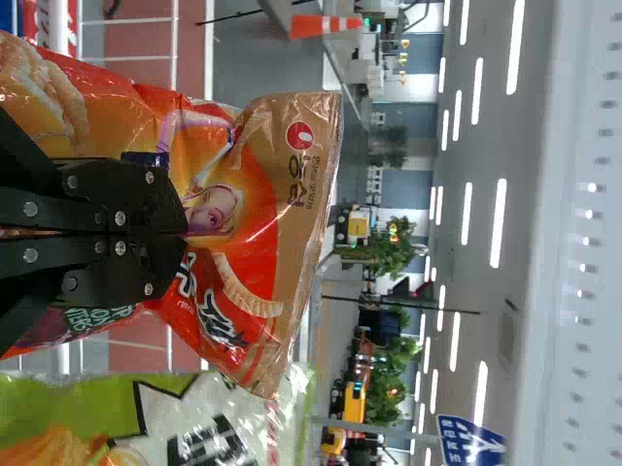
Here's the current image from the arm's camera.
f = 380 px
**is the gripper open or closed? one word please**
closed

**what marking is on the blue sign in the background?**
it has a white arrow and some white lettering on it.

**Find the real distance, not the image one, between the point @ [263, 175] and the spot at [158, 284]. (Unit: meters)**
About 0.064 metres

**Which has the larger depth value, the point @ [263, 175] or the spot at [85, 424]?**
The spot at [85, 424]

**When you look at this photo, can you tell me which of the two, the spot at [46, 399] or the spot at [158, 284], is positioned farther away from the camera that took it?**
The spot at [46, 399]

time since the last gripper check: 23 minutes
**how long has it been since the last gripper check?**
it's been 23 minutes since the last gripper check.

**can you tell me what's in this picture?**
a sideways view of a black gripper at an orange and beige snack bag, with a green and white bag nearby and a big indoor hall with long ceiling lights behind.

